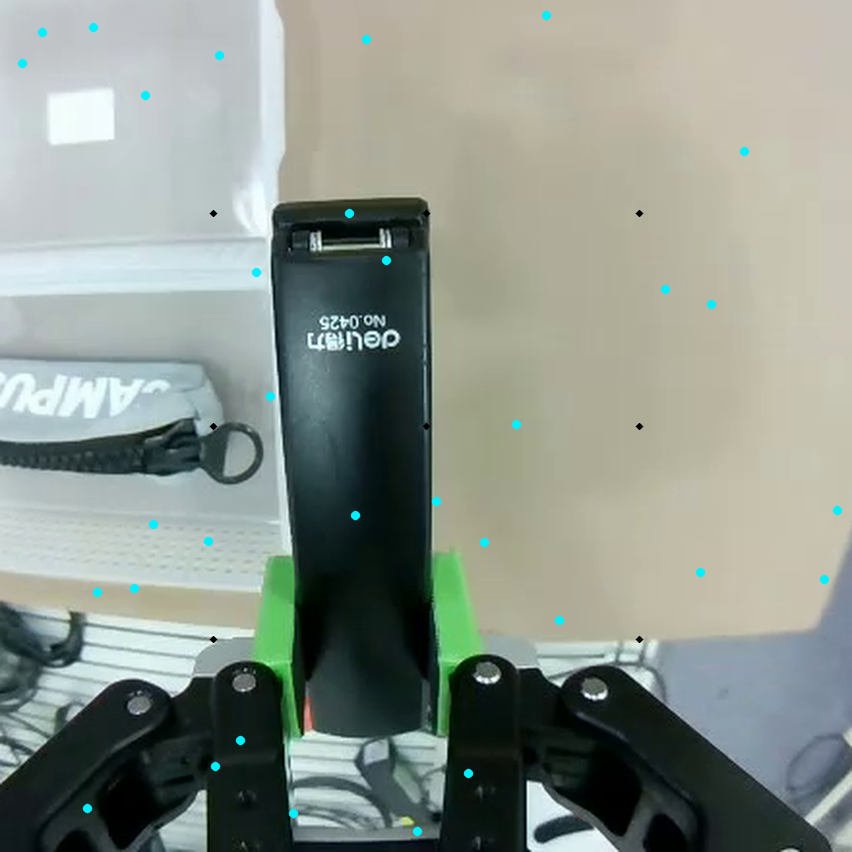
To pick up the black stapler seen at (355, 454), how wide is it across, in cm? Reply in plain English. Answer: The physical width of the black stapler seen at (355, 454) comes out to 2.8cm.
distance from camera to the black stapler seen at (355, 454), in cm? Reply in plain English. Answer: The estimated depth of the black stapler seen at (355, 454) from the camera is 13.2cm.
